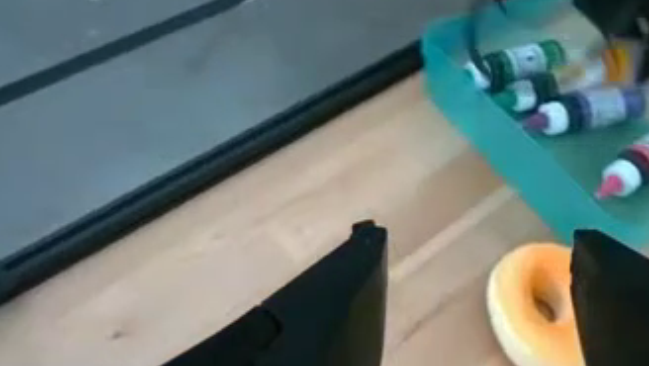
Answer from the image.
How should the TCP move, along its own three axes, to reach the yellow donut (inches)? 2.5 in right / 7.2 in down / 11.0 in forward
